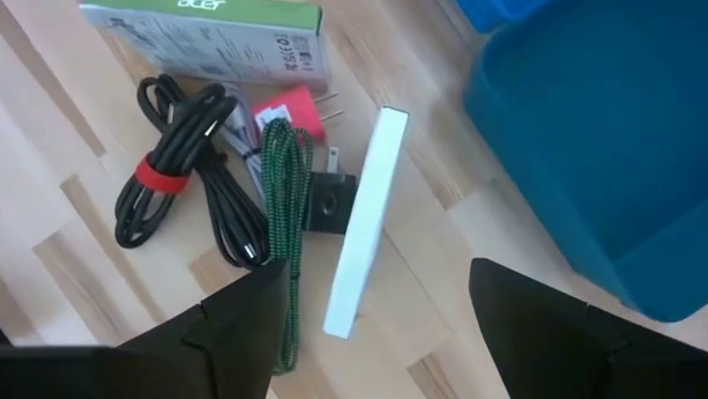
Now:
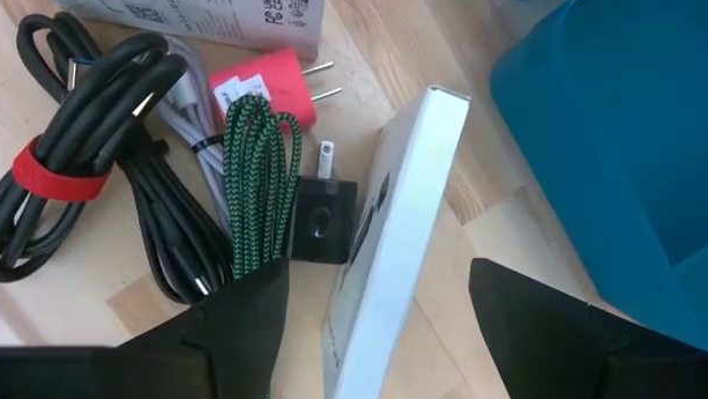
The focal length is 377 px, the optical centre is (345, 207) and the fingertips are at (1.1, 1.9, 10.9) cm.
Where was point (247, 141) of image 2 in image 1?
[276, 149]
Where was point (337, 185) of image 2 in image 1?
[344, 177]
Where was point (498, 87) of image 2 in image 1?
[466, 101]
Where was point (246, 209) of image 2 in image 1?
[276, 196]
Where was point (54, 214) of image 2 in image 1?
[156, 205]
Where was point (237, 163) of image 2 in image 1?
[269, 165]
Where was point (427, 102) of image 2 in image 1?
[380, 117]
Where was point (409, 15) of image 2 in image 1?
[396, 54]
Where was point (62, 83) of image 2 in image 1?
[163, 119]
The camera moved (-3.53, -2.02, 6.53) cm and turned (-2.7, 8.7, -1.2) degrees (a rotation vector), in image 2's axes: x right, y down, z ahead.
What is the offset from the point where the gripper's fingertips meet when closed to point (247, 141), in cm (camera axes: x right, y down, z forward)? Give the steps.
Same point in image 1: (276, 149)
Lens distortion: small
With the camera's turn undone = (276, 149) rotated by (2.7, -8.7, 1.2) degrees = (215, 126)
Shift in x = 215 - 247 = -32 px
Pixels from centre = 215 - 345 = -130 px
Depth = (focal length * move right - pixels from centre * move ahead) / shift = (377 * (-3.53) - (-130) * 6.53) / (-32) = (-1330.81 - (-848.9)) / (-32) = -481.91 / (-32) = 15.1 cm
Right of the camera = (x - centre x) * depth / focal length = (247 - 345) * 15.1 / 377 = -3.9 cm
Down from the camera = (y - centre y) * depth / focal length = (141 - 207) * 15.1 / 377 = -2.6 cm
Offset = (right, down, depth) - fingertips = (-3.9, -2.6, 15.1) - (1.1, 1.9, 10.9) = (-5.0, -4.5, 4.2) cm
Would the fingertips close on that exact spot? no
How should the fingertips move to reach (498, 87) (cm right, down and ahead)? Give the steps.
Same point in image 1: (466, 101)
Lens distortion: small
With the camera's turn undone = (466, 101) rotated by (2.7, -8.7, 1.2) degrees = (409, 88)
Shift in x = 409 - 498 = -89 px
Pixels from centre = 409 - 345 = 64 px
Depth = (focal length * move right - pixels from centre * move ahead) / shift = (377 * (-3.53) - 64 * 6.53) / (-89) = (-1330.81 - 417.92) / (-89) = -1748.73 / (-89) = 19.6 cm
Right of the camera: about 8.1 cm
Down from the camera: about -6.4 cm
Offset = (right, down, depth) - fingertips = (8.1, -6.4, 19.6) - (1.1, 1.9, 10.9) = (7.0, -8.3, 8.7) cm
Would the fingertips close on that exact spot? no
